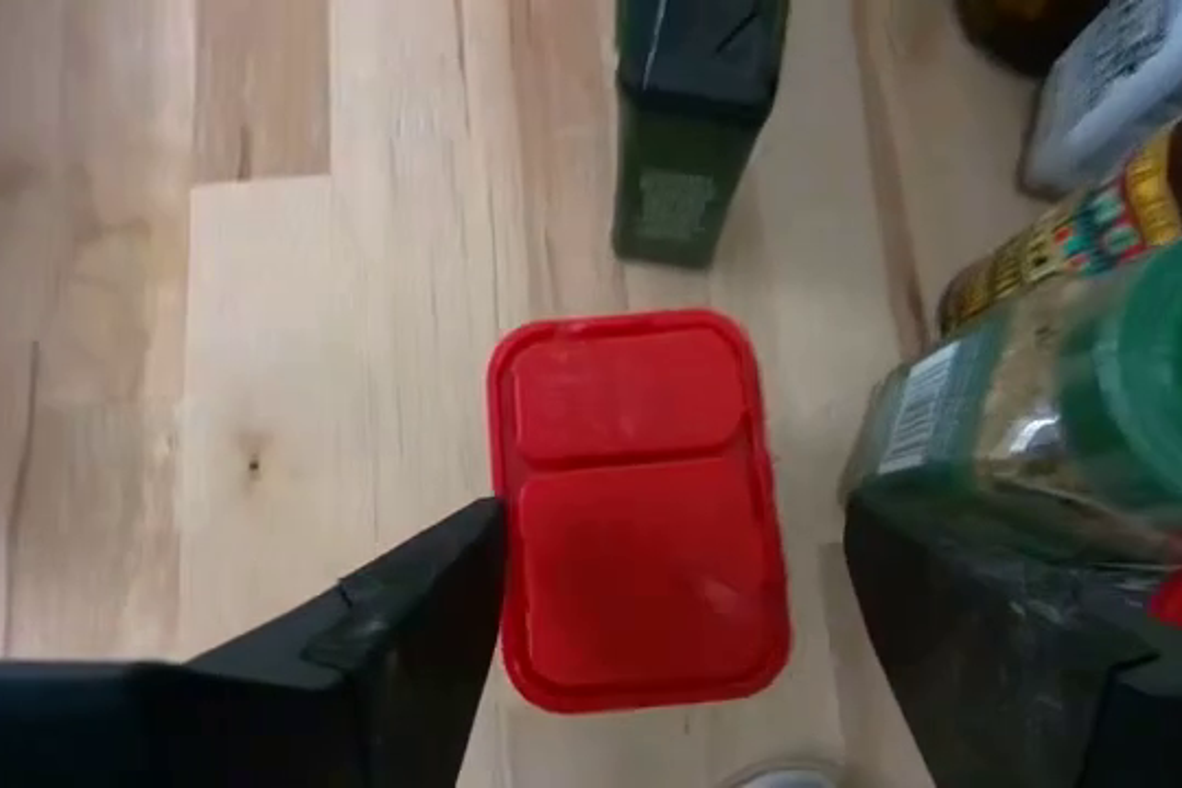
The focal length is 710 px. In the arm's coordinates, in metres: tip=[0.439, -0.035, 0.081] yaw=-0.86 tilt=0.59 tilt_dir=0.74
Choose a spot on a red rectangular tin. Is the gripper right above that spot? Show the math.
Red rectangular tin: at (638, 511)
Spot straight below the gripper: (670, 523)
Gap right in the picture ≈ -0.004 m
Gap up in the picture ≈ 0.003 m
Picture right, in the arm's axes = (cos(yaw), sin(yaw)) = (cos(-0.86), sin(-0.86)) = (0.652, -0.758)
Picture up, in the arm's axes = (-sin(yaw), cos(yaw)) = (0.758, 0.652)
Move = gap right × picture right + gap up × picture up = -0.004 × (0.652, -0.758) + 0.003 × (0.758, 0.652) = (0.000, 0.005) m
Target = tip + move = (0.439, -0.035) + (0.000, 0.005) = (0.439, -0.030) m
Length of the move = √(0.000² + 0.005²) = 0.005 m
Lined up (within 0.02 m)? 0.005 < 0.02, so yes
